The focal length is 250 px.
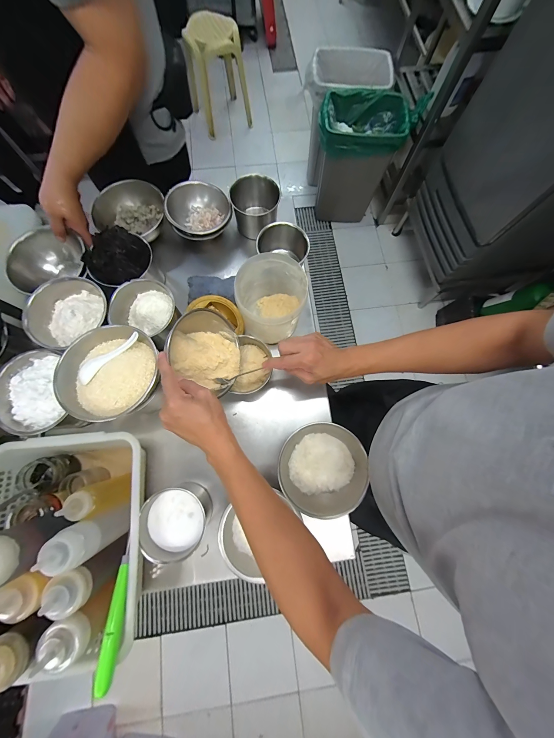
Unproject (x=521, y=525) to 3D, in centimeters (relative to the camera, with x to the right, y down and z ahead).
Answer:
(18.7, 12.0, 18.9)

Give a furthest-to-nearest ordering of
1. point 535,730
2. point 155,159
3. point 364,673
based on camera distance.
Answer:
point 155,159 > point 364,673 > point 535,730

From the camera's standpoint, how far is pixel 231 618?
1.147m

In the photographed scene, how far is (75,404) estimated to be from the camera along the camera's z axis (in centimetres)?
42.6

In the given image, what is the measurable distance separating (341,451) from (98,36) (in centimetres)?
83.4

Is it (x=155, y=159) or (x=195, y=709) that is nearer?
(x=155, y=159)

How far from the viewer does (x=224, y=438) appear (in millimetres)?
348

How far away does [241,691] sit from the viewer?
1083 mm

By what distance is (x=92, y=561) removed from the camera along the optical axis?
38.5cm

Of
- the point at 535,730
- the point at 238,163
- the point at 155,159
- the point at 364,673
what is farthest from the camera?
the point at 238,163

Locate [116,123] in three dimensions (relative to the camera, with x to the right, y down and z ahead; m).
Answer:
(-0.320, -0.488, 0.491)

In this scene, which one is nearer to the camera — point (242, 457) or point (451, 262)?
point (242, 457)

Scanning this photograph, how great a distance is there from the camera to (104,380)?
1.399ft

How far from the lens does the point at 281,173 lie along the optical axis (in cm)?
174.5

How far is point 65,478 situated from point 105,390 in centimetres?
20.1

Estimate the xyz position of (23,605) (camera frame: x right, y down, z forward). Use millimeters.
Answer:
(-349, 325, 340)

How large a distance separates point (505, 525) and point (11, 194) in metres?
2.345

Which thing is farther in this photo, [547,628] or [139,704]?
[139,704]

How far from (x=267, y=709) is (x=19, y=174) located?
2.940 metres

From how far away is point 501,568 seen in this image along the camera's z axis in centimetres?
18.8

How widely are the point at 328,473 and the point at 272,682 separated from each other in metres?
1.370

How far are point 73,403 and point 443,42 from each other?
91.05 inches

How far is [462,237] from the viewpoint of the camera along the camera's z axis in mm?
1091
